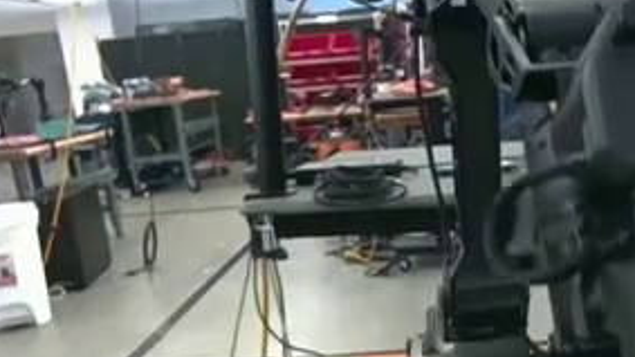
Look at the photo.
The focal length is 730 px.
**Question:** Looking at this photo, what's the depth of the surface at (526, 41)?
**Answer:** 37.1 centimetres

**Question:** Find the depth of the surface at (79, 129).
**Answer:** 515.9 centimetres

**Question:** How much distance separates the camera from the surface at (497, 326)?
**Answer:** 63.2 centimetres

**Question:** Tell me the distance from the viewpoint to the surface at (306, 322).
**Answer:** 348.8 centimetres

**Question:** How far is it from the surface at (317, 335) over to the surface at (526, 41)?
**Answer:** 304.2 centimetres

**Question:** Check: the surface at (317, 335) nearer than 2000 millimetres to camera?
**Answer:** no

